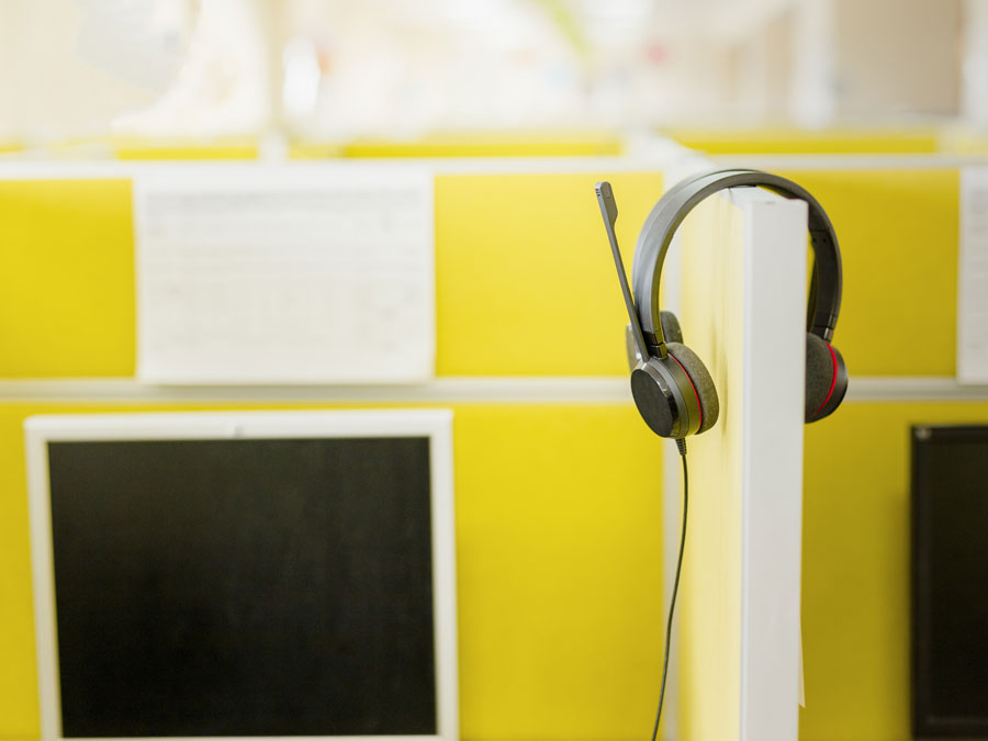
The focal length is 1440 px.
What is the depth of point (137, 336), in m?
1.329
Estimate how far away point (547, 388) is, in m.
1.327
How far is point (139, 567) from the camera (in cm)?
120.5
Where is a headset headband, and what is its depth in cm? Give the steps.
Location: (686, 204)
Opposite edges: (638, 242), (840, 255)
Apparent size = √((840 - 638)² + (255 - 242)²) = 202 px
Real size ≈ 14.8 cm
Distance from the camera = focal length · real size / apparent size = 1440 · 14.8 / 202 = 105.5 cm
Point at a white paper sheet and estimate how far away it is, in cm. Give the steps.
Location: (285, 273)
Opposite edges: (138, 273), (433, 276)
Apparent size = √((433 - 138)² + (276 - 273)²) = 295 px
Real size ≈ 26.9 cm
Distance from the camera = focal length · real size / apparent size = 1440 · 26.9 / 295 = 131.3 cm
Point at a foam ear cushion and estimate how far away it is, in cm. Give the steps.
Location: (698, 383)
Opposite edges: (678, 343), (715, 422)
Apparent size = √((715 - 678)² + (422 - 343)²) = 87 px
Real size ≈ 6.3 cm
Distance from the camera = focal length · real size / apparent size = 1440 · 6.3 / 87 = 104.3 cm
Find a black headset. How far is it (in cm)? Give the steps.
Location: (661, 334)
Opposite edges: (705, 430), (729, 171)
Apparent size = √((729 - 705)² + (430 - 171)²) = 260 px
Real size ≈ 19.0 cm
Distance from the camera = focal length · real size / apparent size = 1440 · 19.0 / 260 = 105.2 cm
